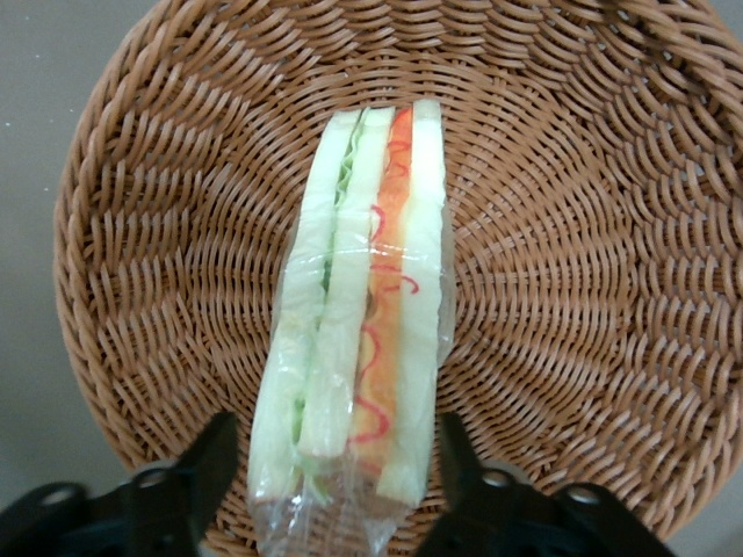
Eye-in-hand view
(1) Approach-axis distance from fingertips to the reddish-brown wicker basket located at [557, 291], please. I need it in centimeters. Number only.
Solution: 5.3
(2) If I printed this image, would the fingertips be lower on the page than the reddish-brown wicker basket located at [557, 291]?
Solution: yes
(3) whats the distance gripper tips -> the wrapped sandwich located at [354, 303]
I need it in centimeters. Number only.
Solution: 5.7
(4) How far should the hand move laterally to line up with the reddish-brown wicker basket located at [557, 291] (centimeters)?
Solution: 9.8 to the right
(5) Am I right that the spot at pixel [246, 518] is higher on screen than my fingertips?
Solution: no
